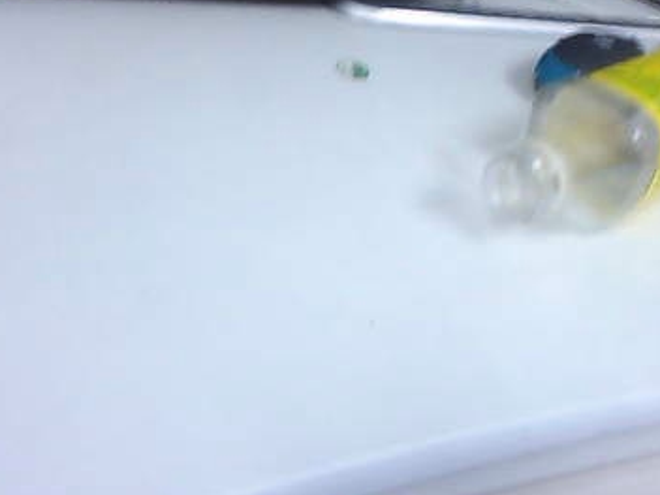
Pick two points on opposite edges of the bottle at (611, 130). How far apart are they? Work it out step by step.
Real size ≈ 5.9 cm
Endpoints: (590, 74), (638, 201)
Size in pixels = √((638 − 590)² + (201 − 74)²) = 136 px
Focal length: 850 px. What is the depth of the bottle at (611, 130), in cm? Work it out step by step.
Depth = focal length × real size ÷ size in pixels = 850 × 5.9 ÷ 136 = 36.9 cm
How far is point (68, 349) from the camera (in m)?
0.25
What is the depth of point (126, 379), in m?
0.25
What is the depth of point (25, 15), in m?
0.41
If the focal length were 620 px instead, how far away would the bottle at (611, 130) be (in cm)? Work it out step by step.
Depth = focal length × real size ÷ size in pixels = 620 × 5.9 ÷ 136 = 26.9 cm
